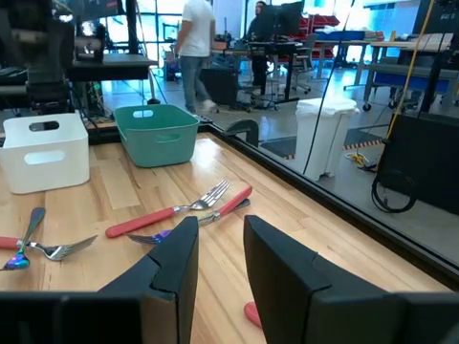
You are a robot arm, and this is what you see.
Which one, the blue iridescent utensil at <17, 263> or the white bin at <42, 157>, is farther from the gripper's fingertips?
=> the white bin
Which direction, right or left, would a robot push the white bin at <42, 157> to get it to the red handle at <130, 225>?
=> right
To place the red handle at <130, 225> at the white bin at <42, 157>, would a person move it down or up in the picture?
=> up
